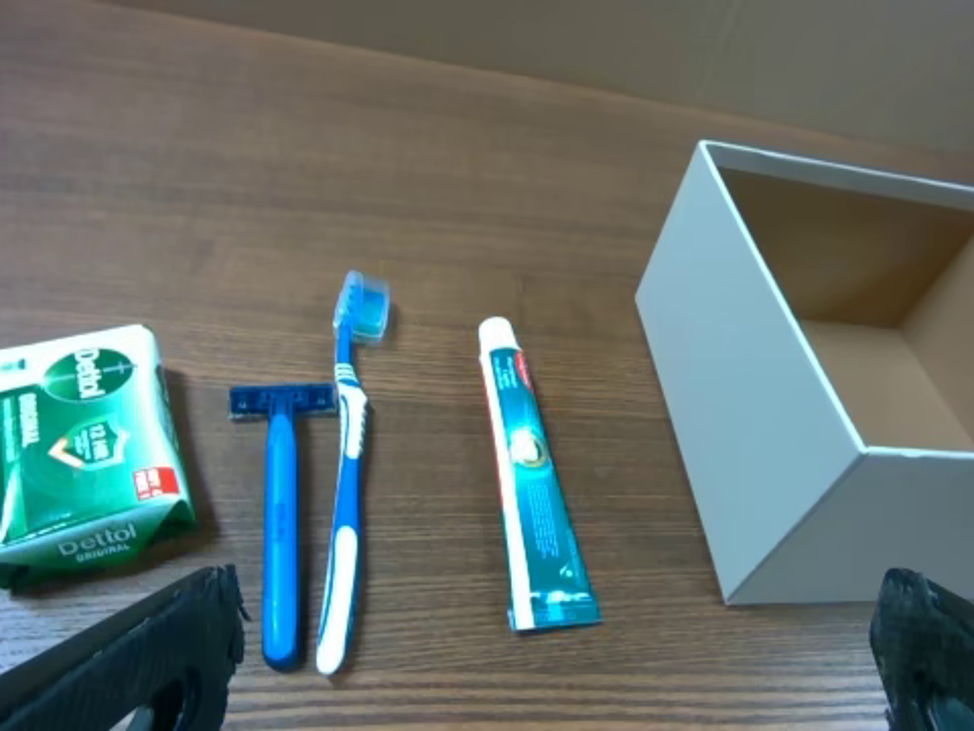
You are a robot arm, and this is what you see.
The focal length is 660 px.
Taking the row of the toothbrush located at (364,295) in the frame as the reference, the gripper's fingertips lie below it.
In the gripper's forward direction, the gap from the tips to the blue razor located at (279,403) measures 16.3 centimeters.
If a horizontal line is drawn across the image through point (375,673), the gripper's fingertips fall above it.
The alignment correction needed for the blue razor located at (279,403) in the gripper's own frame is 11.5 centimeters to the left and 5.9 centimeters down.
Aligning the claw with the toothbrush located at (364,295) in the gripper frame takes 9.7 centimeters to the left and 3.8 centimeters down.
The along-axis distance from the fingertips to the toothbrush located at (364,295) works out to 23.4 centimeters.
